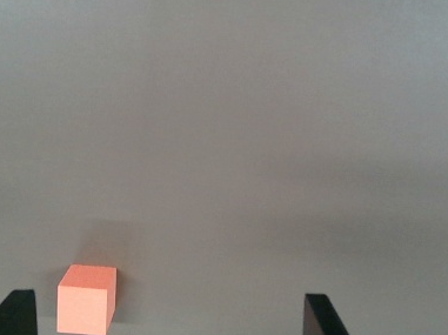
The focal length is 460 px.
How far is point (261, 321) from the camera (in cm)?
61.8
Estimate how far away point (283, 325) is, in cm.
61.9
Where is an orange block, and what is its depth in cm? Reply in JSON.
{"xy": [87, 286], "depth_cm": 55.4}
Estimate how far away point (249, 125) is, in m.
0.567
